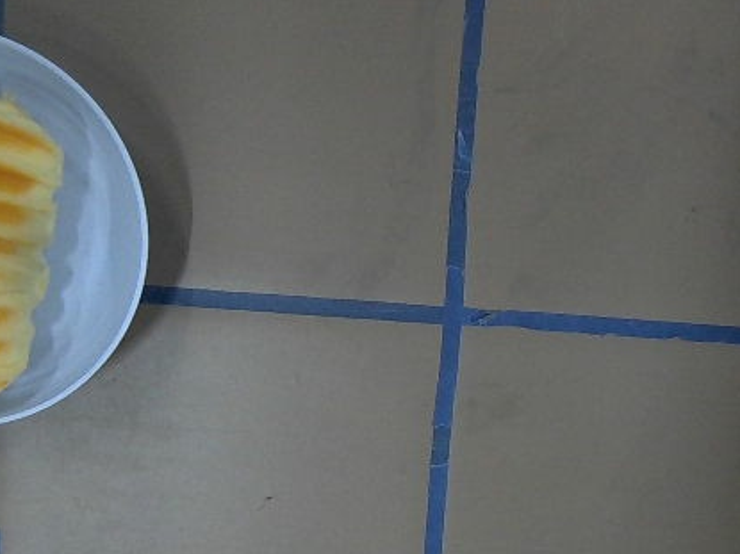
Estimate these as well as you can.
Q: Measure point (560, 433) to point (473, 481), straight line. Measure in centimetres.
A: In the real scene, point (560, 433) and point (473, 481) are separated by 6 centimetres, point to point.
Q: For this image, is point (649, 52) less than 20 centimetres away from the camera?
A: No
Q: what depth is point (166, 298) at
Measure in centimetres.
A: The distance from the camera to point (166, 298) is 46 centimetres.
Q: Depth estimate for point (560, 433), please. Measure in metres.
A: From the viewpoint of this photo, point (560, 433) is 0.45 metres away.
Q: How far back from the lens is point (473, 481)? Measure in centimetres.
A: Looking through the camera, point (473, 481) is about 46 centimetres away.
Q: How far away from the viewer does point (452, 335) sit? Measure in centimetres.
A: The estimated depth of point (452, 335) from the camera is 45 centimetres.
